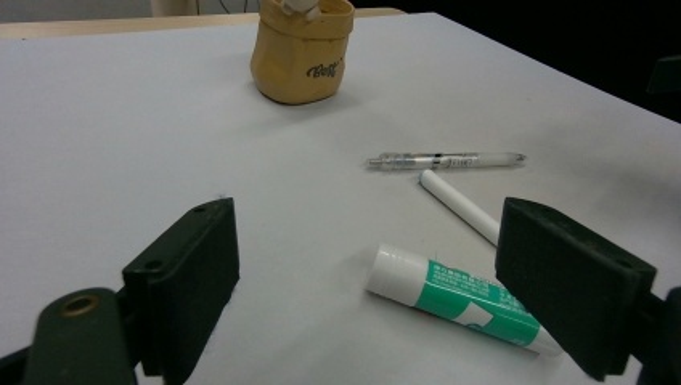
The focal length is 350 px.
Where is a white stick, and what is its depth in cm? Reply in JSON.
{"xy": [445, 193], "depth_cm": 24.1}
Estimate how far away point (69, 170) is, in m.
0.21
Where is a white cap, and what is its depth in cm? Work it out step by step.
Position in the image: (399, 273)
Edges: (372, 266), (422, 283)
Span in pixels = sqrt((422 - 372)^2 + (283 - 266)^2) = 53 px
Physical span ≈ 2.5 cm
Depth = focal length * physical span / span in pixels = 350 * 2.5 / 53 = 16.5 cm
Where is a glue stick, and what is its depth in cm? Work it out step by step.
Position in the image: (434, 287)
Edges: (461, 323), (478, 278)
Span in pixels = sqrt((478 - 461)^2 + (323 - 278)^2) = 48 px
Physical span ≈ 2.3 cm
Depth = focal length * physical span / span in pixels = 350 * 2.3 / 48 = 16.8 cm
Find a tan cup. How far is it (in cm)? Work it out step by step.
Position in the image: (299, 52)
Edges: (258, 41), (344, 57)
Span in pixels = sqrt((344 - 258)^2 + (57 - 41)^2) = 87 px
Physical span ≈ 7.5 cm
Depth = focal length * physical span / span in pixels = 350 * 7.5 / 87 = 30.2 cm
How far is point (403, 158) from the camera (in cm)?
26.7
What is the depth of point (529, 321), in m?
0.16
